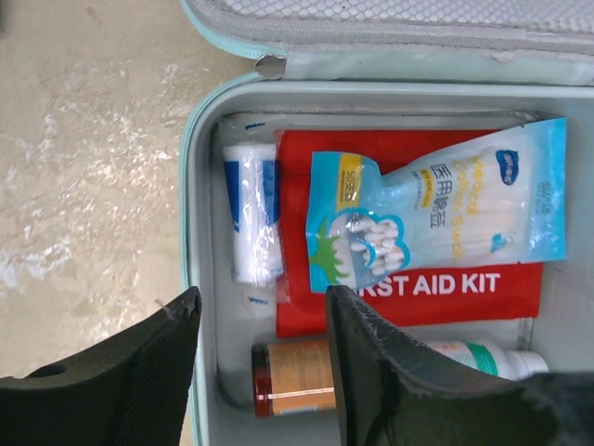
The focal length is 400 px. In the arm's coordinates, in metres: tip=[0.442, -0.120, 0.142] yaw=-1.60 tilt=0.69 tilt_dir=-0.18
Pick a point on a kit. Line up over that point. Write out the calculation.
Kit: pixel (366, 64)
Going straight down, the gripper lands at: (259, 247)
Error right in the image ≈ 0.046 m
Error up in the image ≈ 0.091 m
Image right, in the arm's axes = (cos(yaw), sin(yaw)) = (cos(-1.60), sin(-1.60)) = (-0.029, -1.000)
Image up, in the arm's axes = (-sin(yaw), cos(yaw)) = (1.000, -0.029)
Move = error right * image right + error up * image up = 0.046 * (-0.029, -1.000) + 0.091 * (1.000, -0.029) = (0.090, -0.049) m
Target = tip + move = (0.442, -0.120) + (0.090, -0.049) = (0.532, -0.169) m
Distance to move = sqrt(0.090^2 + (-0.049)^2) = 0.102 m
Lined up before moving (within 0.02 m)? 0.102 >= 0.02, so no
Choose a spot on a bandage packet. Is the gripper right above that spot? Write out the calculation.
Bandage packet: pixel (464, 209)
Going straight down, the gripper lands at: (259, 247)
Error right in the image ≈ 0.126 m
Error up in the image ≈ 0.021 m
Image right, in the arm's axes = (cos(yaw), sin(yaw)) = (cos(-1.60), sin(-1.60)) = (-0.029, -1.000)
Image up, in the arm's axes = (-sin(yaw), cos(yaw)) = (1.000, -0.029)
Move = error right * image right + error up * image up = 0.126 * (-0.029, -1.000) + 0.021 * (1.000, -0.029) = (0.017, -0.127) m
Target = tip + move = (0.442, -0.120) + (0.017, -0.127) = (0.459, -0.247) m
Distance to move = sqrt(0.017^2 + (-0.127)^2) = 0.128 m
Lined up (within 0.02 m)? 0.128 >= 0.02, so no
